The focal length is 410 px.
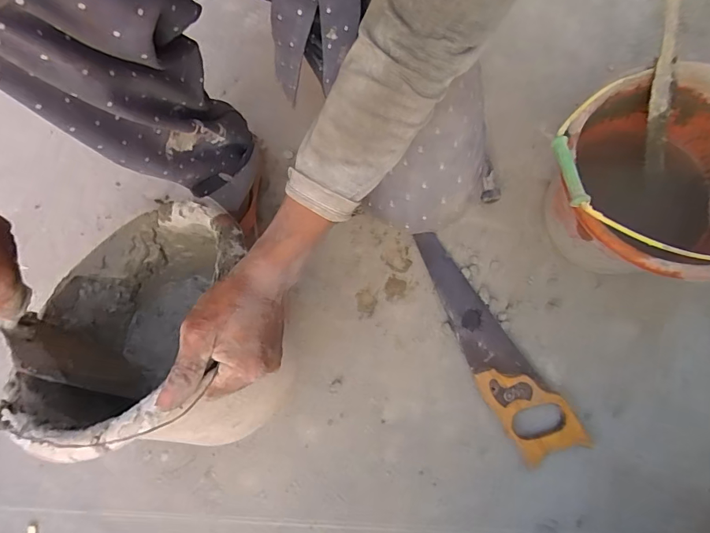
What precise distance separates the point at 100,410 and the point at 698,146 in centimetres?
82.8

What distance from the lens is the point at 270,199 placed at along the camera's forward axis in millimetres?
669

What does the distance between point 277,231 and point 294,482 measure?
0.416 meters

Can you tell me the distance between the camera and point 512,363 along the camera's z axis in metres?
0.593

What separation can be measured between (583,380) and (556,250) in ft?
0.662

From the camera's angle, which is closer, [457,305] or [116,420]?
[116,420]

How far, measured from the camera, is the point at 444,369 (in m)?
0.603

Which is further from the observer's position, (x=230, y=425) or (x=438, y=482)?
(x=438, y=482)

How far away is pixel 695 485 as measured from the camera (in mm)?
568

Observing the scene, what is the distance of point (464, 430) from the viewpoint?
592 millimetres

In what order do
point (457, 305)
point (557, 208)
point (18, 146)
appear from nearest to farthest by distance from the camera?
point (557, 208) → point (457, 305) → point (18, 146)

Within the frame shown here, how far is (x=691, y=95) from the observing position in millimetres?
512

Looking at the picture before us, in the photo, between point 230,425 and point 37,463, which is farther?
point 37,463

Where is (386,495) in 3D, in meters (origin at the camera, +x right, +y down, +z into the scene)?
(0.045, 0.322, 0.579)

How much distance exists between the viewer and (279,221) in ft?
1.108

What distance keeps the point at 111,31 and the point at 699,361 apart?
817 mm

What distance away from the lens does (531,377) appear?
0.585 m

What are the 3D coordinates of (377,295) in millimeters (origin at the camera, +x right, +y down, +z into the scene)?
(36, 44, 635)

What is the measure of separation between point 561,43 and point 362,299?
0.587 meters

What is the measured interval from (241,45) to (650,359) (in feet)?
2.779

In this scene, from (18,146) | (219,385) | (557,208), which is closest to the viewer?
(219,385)

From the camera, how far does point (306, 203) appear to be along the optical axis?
33.6 centimetres

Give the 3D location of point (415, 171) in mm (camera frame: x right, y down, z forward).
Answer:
(57, -89, 386)
